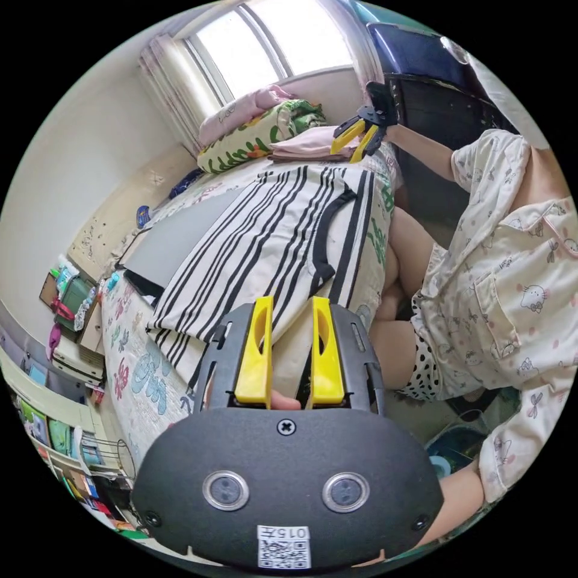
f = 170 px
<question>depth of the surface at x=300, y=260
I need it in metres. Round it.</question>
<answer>Depth: 0.35 metres.</answer>
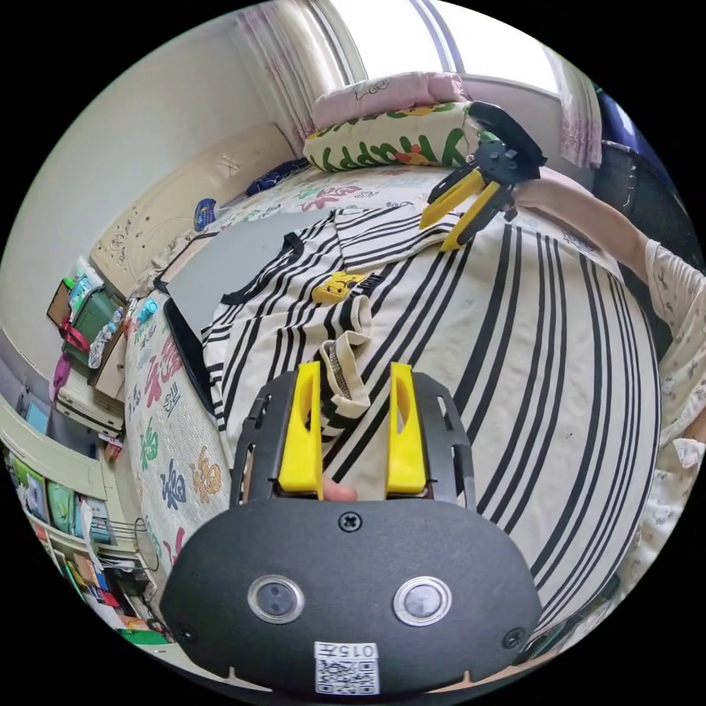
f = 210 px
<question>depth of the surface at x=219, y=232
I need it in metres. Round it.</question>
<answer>Depth: 1.16 metres.</answer>
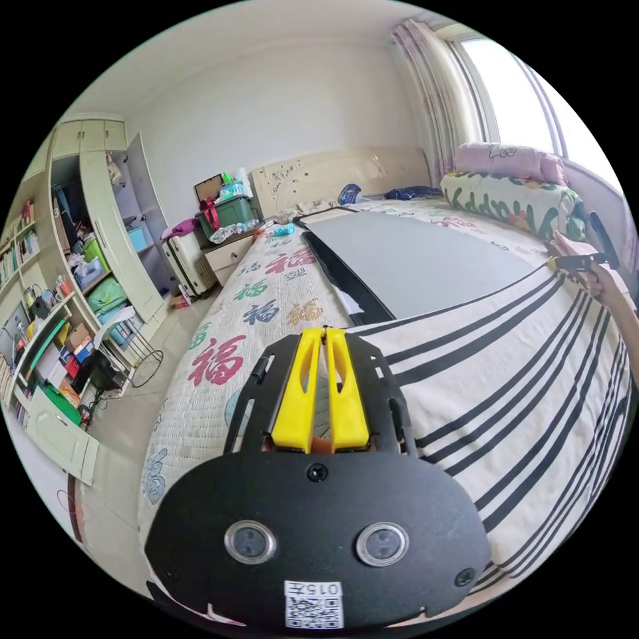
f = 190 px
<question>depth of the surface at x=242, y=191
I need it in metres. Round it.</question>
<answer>Depth: 2.01 metres.</answer>
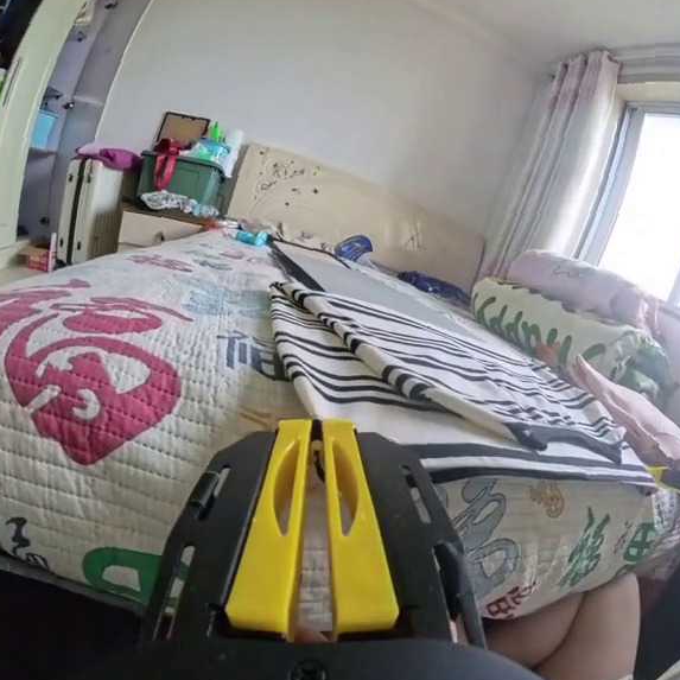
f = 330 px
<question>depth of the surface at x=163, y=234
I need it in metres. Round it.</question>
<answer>Depth: 2.36 metres.</answer>
